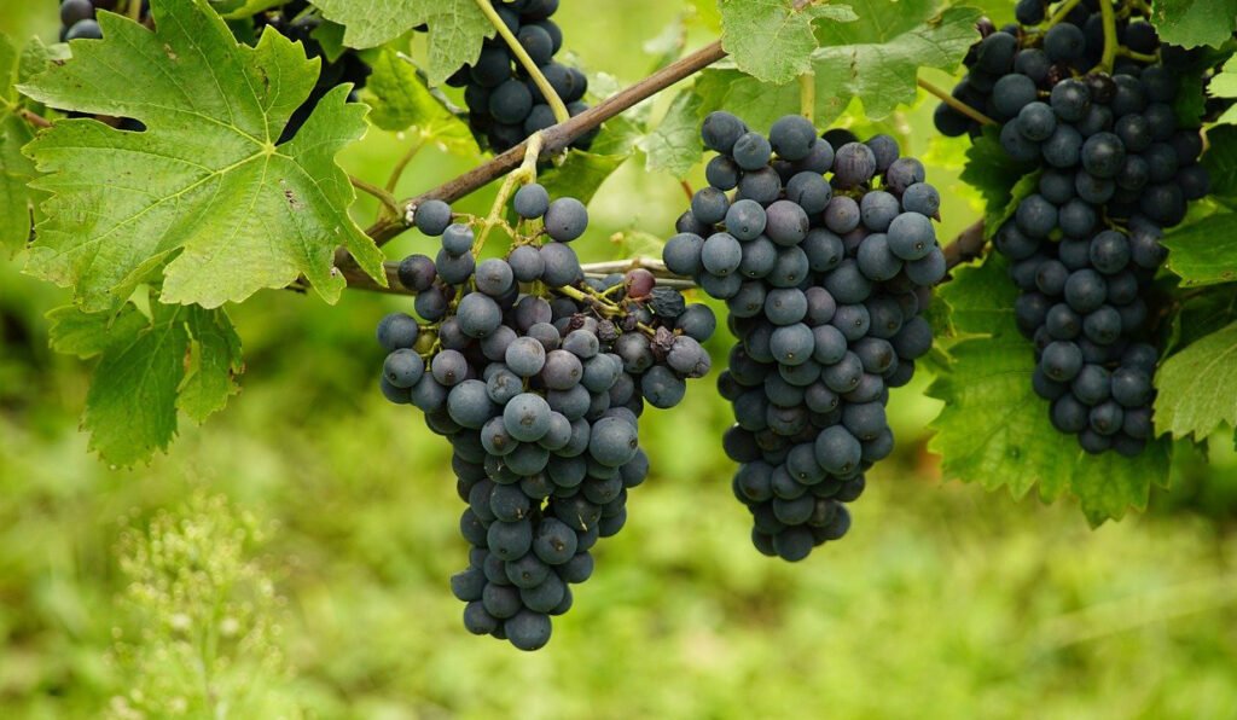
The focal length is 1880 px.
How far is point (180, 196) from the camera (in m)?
0.564
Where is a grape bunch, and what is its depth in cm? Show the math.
Position in the image: (536, 400)
Opposite edges: (533, 649), (536, 185)
Size in pixels = sqrt((536 - 533)^2 + (649 - 185)^2) = 464 px
Actual size: about 13.5 cm
Depth = focal length * actual size / size in pixels = 1880 * 13.5 / 464 = 54.7 cm
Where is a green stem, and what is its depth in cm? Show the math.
Position in the image: (509, 191)
Opposite edges: (472, 256), (541, 134)
Size in pixels = sqrt((541 - 472)^2 + (256 - 134)^2) = 140 px
Actual size: about 4.1 cm
Depth = focal length * actual size / size in pixels = 1880 * 4.1 / 140 = 55.1 cm
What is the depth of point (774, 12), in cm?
55.5
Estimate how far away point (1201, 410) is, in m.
0.589
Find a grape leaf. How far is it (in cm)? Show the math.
Position in the image: (1017, 417)
Opposite edges: (942, 291), (1103, 521)
Size in pixels = sqrt((1103 - 942)^2 + (521 - 291)^2) = 281 px
Actual size: about 9.8 cm
Depth = focal length * actual size / size in pixels = 1880 * 9.8 / 281 = 65.6 cm
